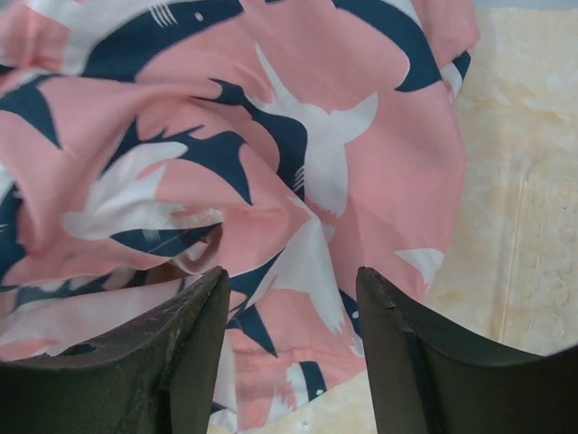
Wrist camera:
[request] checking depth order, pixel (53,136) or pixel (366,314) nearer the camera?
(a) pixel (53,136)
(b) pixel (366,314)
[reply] b
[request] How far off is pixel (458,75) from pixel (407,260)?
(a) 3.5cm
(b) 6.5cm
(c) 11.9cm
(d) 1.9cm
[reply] c
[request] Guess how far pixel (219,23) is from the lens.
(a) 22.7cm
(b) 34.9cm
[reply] a
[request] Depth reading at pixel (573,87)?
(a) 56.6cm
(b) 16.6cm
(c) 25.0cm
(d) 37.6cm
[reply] c
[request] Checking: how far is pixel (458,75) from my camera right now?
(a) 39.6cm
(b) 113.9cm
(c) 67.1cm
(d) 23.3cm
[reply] d
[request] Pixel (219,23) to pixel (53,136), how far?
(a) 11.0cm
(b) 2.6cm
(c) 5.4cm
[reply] a
